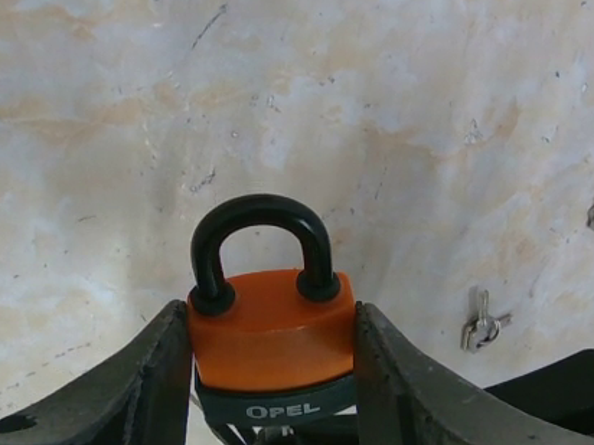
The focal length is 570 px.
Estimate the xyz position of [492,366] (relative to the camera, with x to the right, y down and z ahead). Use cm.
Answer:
(12.4, 9.2, 36.0)

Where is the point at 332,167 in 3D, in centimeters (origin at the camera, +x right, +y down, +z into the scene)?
(1.5, -2.3, 24.4)

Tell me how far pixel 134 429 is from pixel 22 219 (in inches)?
5.02

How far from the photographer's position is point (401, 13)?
23.7 centimetres

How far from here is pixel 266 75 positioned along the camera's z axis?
8.45 inches

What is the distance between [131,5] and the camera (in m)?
0.182

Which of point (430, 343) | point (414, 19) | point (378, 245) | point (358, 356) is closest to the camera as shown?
point (358, 356)

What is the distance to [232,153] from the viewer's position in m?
0.218

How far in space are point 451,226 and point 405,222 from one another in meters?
0.033

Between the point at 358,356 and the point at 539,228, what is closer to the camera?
the point at 358,356

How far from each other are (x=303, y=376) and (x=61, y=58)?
0.405 feet

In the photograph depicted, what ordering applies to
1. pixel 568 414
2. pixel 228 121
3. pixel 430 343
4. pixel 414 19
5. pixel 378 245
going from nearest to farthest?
pixel 568 414, pixel 228 121, pixel 414 19, pixel 378 245, pixel 430 343

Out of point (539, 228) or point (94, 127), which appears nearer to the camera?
point (94, 127)

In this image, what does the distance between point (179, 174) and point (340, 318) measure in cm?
9.6

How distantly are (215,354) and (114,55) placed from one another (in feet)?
0.348

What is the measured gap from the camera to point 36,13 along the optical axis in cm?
16.9

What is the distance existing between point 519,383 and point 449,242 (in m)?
0.109

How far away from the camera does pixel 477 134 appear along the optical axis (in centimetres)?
28.3

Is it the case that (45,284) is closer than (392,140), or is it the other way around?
(45,284)

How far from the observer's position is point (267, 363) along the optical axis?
0.141 metres

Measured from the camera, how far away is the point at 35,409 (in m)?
0.078

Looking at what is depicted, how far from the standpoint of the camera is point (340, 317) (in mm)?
143

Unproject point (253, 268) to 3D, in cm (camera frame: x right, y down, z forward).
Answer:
(-1.9, 2.0, 24.0)
